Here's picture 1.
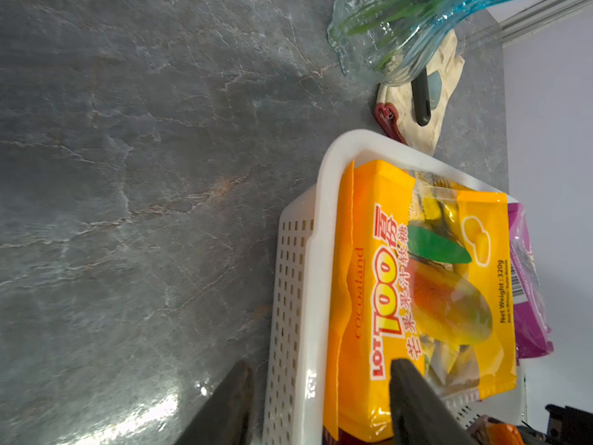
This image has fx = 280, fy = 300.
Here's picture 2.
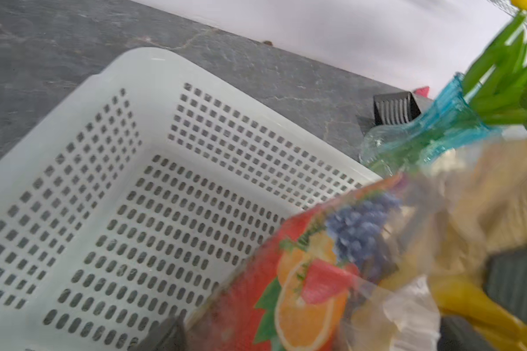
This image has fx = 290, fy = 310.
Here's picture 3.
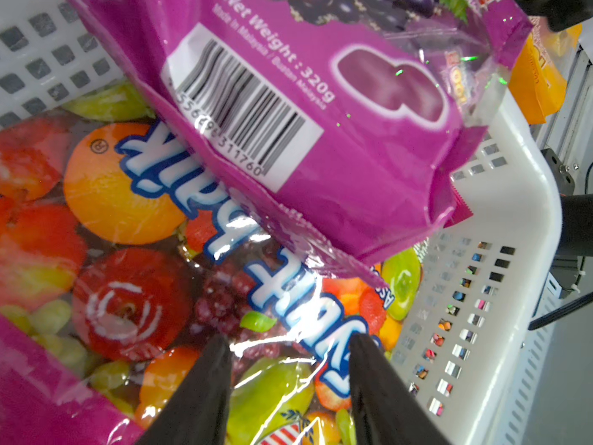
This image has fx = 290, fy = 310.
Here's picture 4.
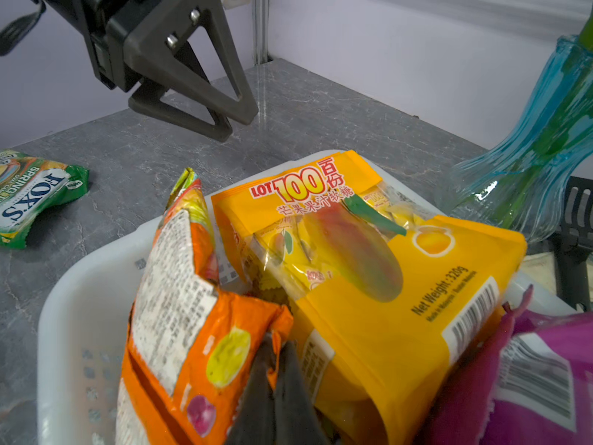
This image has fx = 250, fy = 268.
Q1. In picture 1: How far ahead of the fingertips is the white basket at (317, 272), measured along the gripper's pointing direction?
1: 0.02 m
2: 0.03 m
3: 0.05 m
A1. 3

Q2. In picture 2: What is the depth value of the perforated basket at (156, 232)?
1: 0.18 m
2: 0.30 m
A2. 2

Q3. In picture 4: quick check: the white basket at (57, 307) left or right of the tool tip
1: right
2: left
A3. 2

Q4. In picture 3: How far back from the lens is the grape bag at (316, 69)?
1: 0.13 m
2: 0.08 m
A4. 2

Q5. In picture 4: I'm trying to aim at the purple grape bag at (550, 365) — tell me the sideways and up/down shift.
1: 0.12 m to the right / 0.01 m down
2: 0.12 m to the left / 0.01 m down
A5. 1

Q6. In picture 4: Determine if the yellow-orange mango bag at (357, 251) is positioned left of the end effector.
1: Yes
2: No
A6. 2

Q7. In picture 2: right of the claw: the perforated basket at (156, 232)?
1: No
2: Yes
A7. 1

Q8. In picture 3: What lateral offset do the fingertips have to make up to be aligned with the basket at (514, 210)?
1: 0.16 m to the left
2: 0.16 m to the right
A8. 2

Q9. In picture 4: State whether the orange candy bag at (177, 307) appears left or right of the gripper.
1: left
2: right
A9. 1

